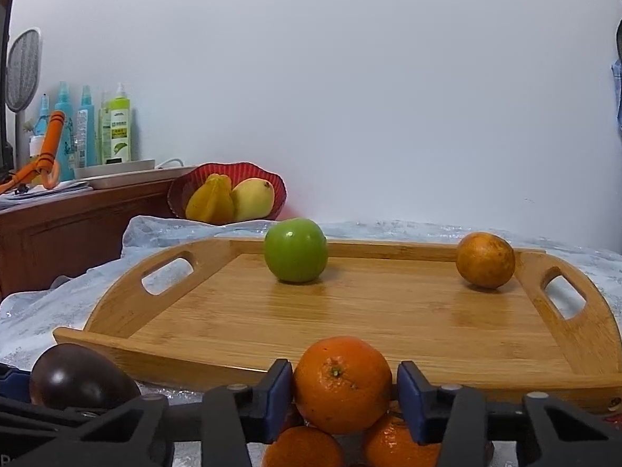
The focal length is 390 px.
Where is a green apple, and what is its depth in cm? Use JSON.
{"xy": [296, 244], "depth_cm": 33.7}
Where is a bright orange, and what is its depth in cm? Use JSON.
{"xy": [301, 450], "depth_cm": 12.5}
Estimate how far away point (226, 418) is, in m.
0.08
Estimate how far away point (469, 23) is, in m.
0.64
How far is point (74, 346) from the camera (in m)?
0.16
